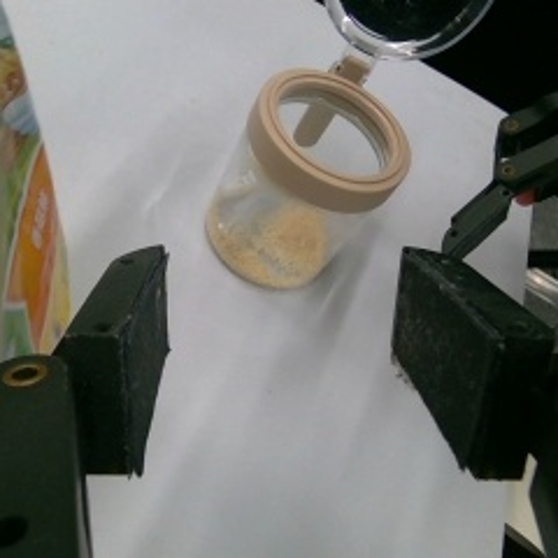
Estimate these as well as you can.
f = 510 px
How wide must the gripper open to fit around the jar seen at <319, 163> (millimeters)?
71 mm

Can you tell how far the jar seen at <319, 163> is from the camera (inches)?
8.7 in

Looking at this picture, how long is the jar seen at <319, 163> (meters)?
0.116 m

